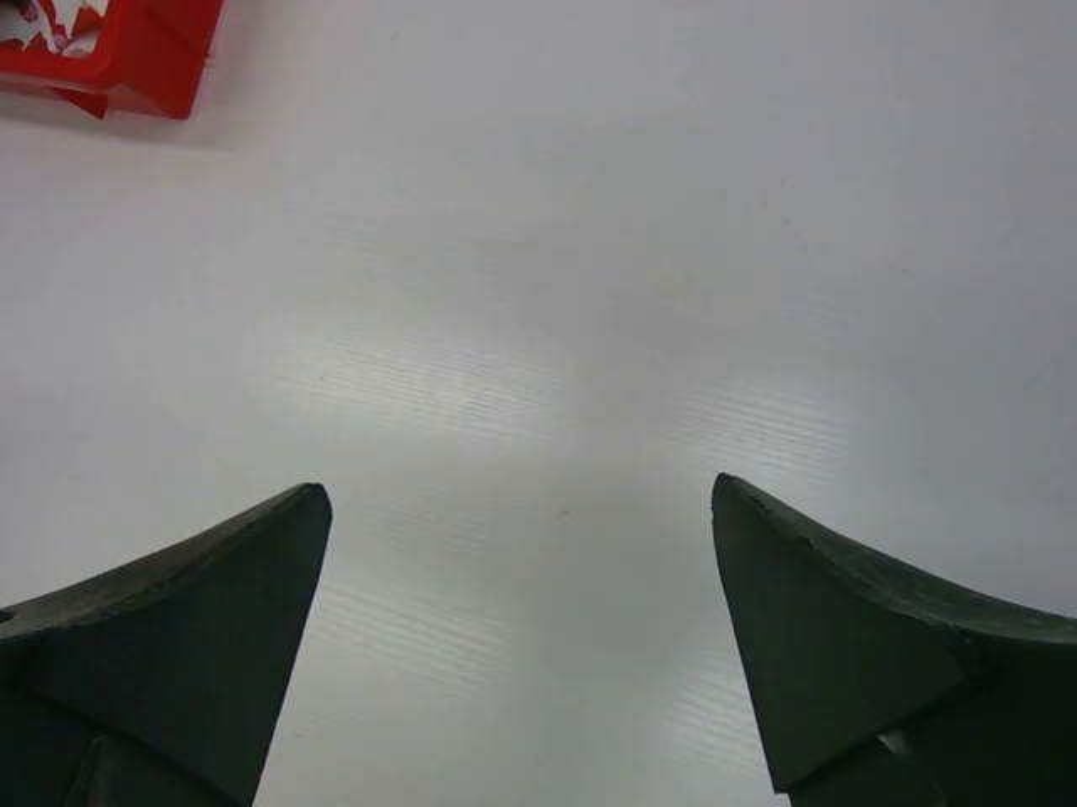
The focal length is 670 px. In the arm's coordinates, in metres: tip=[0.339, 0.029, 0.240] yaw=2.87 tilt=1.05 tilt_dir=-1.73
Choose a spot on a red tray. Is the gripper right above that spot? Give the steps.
Red tray: at (143, 66)
Going straight down, the gripper lands at: (615, 507)
Gap right in the picture: about -0.258 m
Gap up in the picture: about 0.257 m
Picture right, in the arm's axes = (cos(yaw), sin(yaw)) = (cos(2.87), sin(2.87)) = (-0.963, 0.268)
Picture up, in the arm's axes = (-sin(yaw), cos(yaw)) = (-0.268, -0.963)
Move = gap right * picture right + gap up * picture up = -0.258 * (-0.963, 0.268) + 0.257 * (-0.268, -0.963) = (0.180, -0.317) m
Goal = tip + move = (0.339, 0.029) + (0.180, -0.317) = (0.519, -0.288) m
Length of the move = sqrt(0.180^2 + (-0.317)^2) = 0.365 m
Lined up (within 0.02 m)? 0.365 >= 0.02, so no
